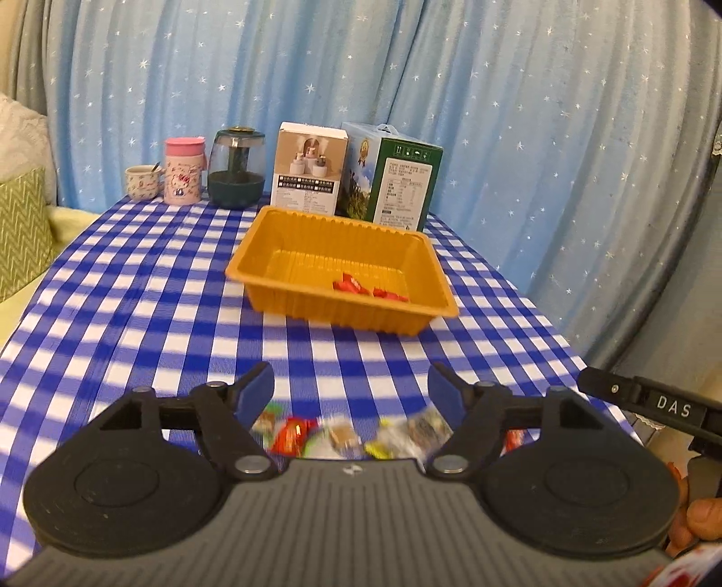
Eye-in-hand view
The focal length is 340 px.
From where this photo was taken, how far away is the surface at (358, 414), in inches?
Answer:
12.2 in.
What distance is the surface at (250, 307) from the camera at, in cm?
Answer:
41.3 cm.
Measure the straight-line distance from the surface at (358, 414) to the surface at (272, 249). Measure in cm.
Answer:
30.9 cm.
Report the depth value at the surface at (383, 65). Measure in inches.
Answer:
28.9 in.
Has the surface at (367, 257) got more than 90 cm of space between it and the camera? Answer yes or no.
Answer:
No.
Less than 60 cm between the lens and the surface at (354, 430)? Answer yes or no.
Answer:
Yes.
